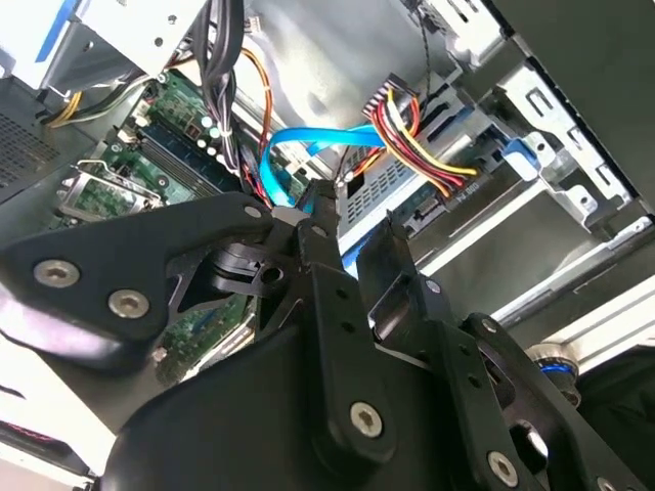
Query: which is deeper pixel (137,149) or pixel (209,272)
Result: Pixel (137,149).
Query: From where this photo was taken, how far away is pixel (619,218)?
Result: About 177 mm.
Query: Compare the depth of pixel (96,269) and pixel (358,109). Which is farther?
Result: Pixel (358,109).
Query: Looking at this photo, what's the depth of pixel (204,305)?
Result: About 100 mm.
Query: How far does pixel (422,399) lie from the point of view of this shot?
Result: About 81 mm.
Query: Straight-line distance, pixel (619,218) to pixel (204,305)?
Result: About 179 mm.
